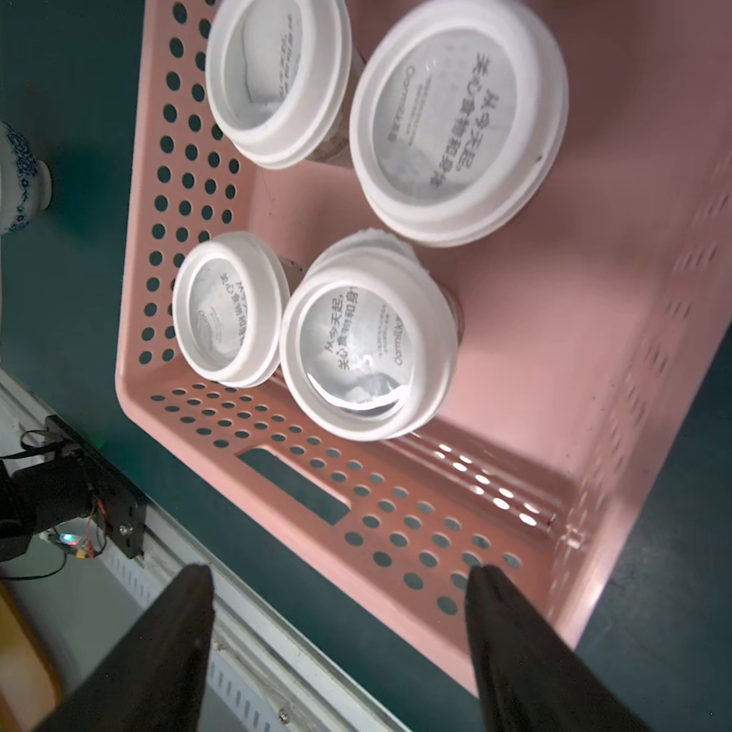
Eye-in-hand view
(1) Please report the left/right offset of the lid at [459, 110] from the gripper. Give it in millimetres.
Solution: 40 mm right, more or less.
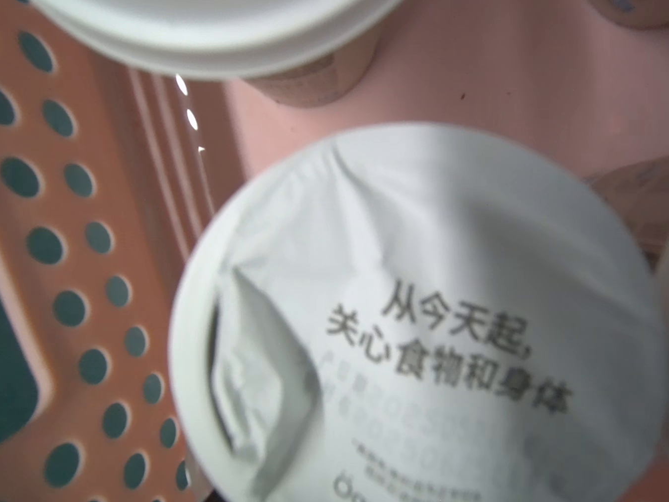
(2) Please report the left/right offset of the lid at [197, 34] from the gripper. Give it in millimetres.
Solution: 23 mm left, more or less.
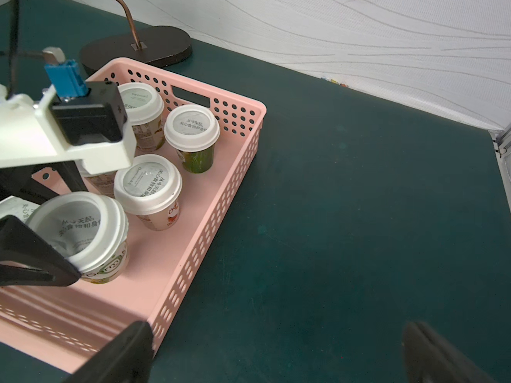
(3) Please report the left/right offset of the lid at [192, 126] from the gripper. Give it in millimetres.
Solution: 115 mm left, more or less.
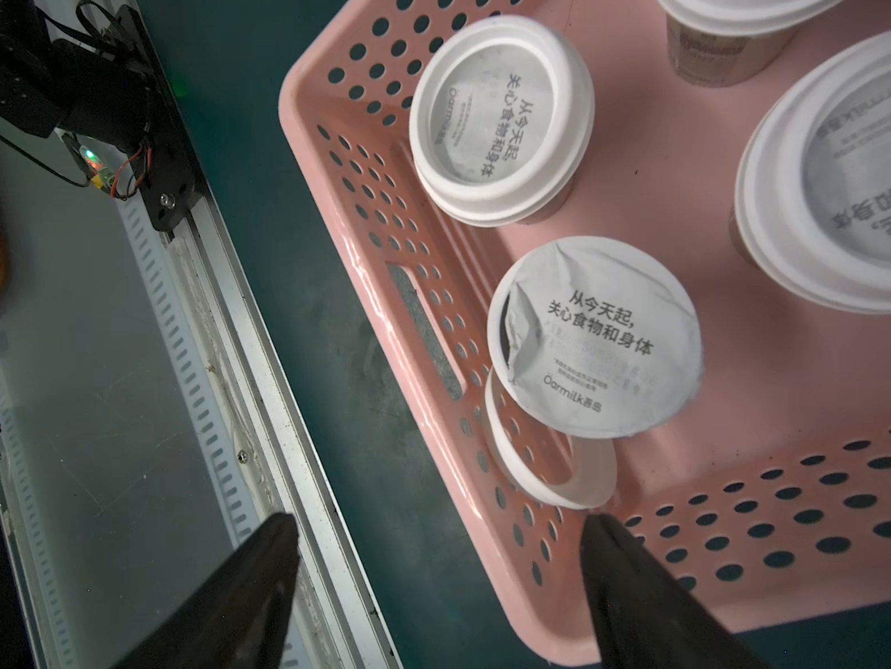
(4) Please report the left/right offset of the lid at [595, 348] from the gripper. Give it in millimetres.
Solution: 57 mm right, more or less.
